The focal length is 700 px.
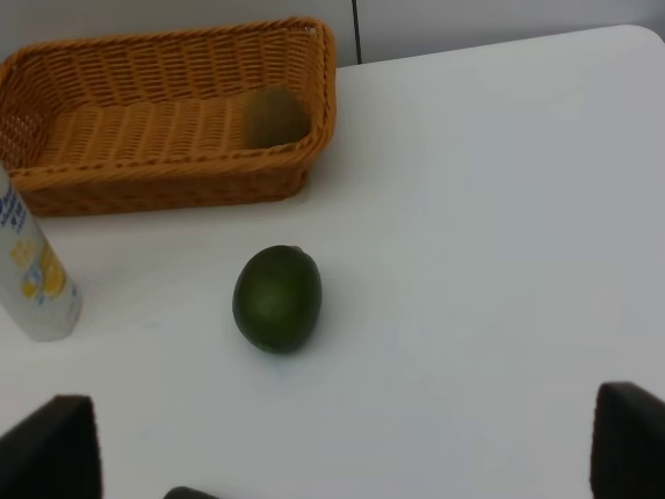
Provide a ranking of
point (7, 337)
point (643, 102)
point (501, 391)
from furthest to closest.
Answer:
point (643, 102)
point (7, 337)
point (501, 391)

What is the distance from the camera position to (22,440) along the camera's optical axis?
9.4 cm

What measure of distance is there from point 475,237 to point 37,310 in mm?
300

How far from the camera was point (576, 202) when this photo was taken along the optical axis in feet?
1.707

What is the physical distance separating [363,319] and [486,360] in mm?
83

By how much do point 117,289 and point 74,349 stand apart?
5.3cm

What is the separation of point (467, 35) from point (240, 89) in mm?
219

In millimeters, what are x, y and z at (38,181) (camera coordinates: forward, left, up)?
(497, 206, 48)

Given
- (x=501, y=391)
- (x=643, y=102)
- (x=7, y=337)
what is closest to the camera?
(x=501, y=391)

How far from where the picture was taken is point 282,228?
53.5 cm

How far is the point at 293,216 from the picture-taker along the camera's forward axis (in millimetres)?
541

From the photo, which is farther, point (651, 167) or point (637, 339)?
point (651, 167)

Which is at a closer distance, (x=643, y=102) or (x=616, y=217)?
(x=616, y=217)

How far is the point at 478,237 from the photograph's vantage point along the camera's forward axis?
1.665 ft

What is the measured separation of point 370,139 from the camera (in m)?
0.589

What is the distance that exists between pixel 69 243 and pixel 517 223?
338 mm

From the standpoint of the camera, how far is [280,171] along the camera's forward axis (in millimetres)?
498

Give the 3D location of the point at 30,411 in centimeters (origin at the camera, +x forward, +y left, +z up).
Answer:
(45.2, 19.2, -10.3)

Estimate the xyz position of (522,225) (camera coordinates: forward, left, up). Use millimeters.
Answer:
(511, -137, 17)

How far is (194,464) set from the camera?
1.368 feet

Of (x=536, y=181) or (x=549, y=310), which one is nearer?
(x=549, y=310)

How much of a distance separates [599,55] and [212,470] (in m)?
0.480

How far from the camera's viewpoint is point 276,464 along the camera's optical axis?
0.412 metres
